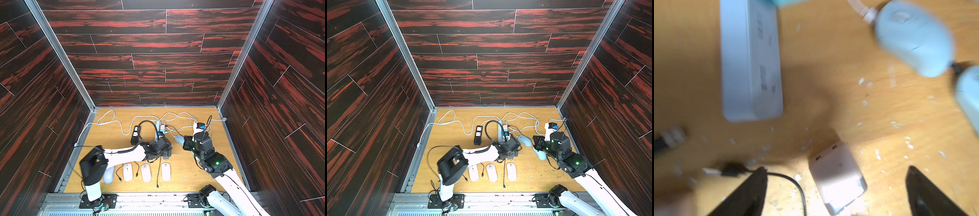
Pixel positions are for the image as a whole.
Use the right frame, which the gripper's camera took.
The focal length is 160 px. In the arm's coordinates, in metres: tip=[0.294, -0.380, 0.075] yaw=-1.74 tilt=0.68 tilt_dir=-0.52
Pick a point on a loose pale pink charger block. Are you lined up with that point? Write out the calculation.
Loose pale pink charger block: pixel (836, 176)
Going straight down, the gripper lands at: (816, 150)
Error right in the picture ≈ 0.014 m
Error up in the picture ≈ -0.016 m
Picture right, in the arm's axes = (cos(yaw), sin(yaw)) = (cos(-1.74), sin(-1.74)) = (-0.168, -0.986)
Picture up, in the arm's axes = (-sin(yaw), cos(yaw)) = (0.986, -0.168)
Move = error right × picture right + error up × picture up = 0.014 × (-0.168, -0.986) + (-0.016) × (0.986, -0.168) = (-0.018, -0.011) m
New position = tip + move = (0.294, -0.380) + (-0.018, -0.011) = (0.276, -0.391) m
Length of the move = √((-0.018)² + (-0.011)²) = 0.021 m
Lined up (within 0.02 m)? 0.021 ≥ 0.02, so no
